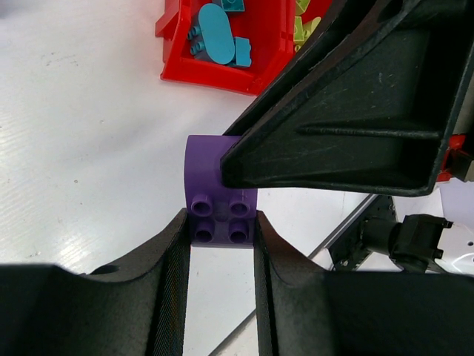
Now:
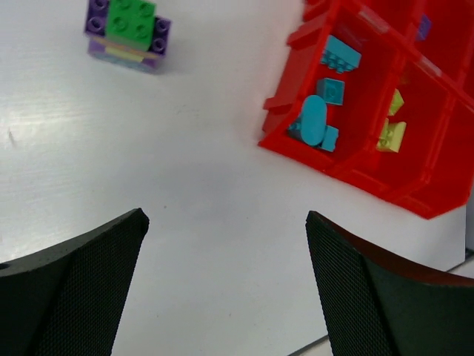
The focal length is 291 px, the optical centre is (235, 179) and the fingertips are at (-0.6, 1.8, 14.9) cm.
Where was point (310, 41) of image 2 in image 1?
out of view
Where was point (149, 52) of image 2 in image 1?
out of view
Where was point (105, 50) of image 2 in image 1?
out of view
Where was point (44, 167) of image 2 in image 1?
out of view
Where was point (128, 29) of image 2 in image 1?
out of view
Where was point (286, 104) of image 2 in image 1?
[173, 15]
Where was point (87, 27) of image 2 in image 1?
out of view
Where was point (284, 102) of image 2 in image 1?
[171, 15]
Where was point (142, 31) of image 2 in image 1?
out of view
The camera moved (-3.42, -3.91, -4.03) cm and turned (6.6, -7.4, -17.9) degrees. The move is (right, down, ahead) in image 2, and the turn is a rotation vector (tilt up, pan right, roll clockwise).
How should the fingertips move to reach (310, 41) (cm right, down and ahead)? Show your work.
Same point in image 1: out of view, so can't triangulate
Depth by eye ≈ 33.1 cm
Right of the camera = (x − centre x) × depth / focal length = (310 − 235) × 33.1 / 291 = 8.5 cm
Down from the camera = (y − centre y) × depth / focal length = (41 − 179) × 33.1 / 291 = -15.7 cm
From the fingertips = (right, down, depth) − fingertips = (8.5, -15.7, 33.1) − (-0.6, 1.8, 14.9) = (9.1, -17.5, 18.2) cm
Would closing now pinch that exact spot? no
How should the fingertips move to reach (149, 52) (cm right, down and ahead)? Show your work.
Same point in image 1: out of view, so can't triangulate
Depth by eye ≈ 24.2 cm
Right of the camera = (x − centre x) × depth / focal length = (149 − 235) × 24.2 / 291 = -7.2 cm
Down from the camera = (y − centre y) × depth / focal length = (52 − 179) × 24.2 / 291 = -10.6 cm
From the fingertips = (right, down, depth) − fingertips = (-7.2, -10.6, 24.2) − (-0.6, 1.8, 14.9) = (-6.6, -12.4, 9.3) cm
Would closing now pinch that exact spot? no
